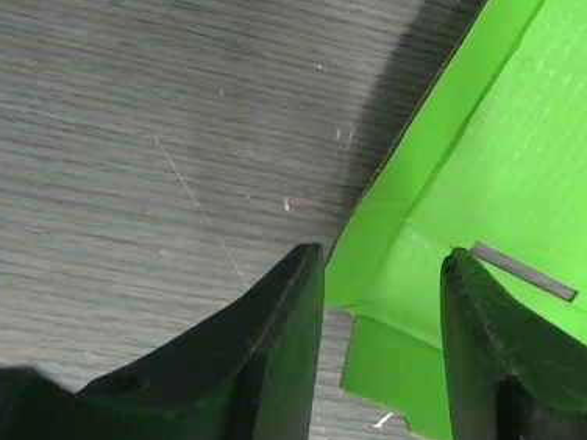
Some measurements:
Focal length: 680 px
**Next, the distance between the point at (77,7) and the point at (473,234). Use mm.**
109

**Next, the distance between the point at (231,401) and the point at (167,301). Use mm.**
114

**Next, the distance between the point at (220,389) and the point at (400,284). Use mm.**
109

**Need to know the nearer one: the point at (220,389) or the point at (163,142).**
point at (220,389)

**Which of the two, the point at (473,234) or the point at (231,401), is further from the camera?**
point at (473,234)

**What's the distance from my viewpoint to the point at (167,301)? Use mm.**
181

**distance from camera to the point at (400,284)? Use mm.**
176

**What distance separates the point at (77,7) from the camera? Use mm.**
153

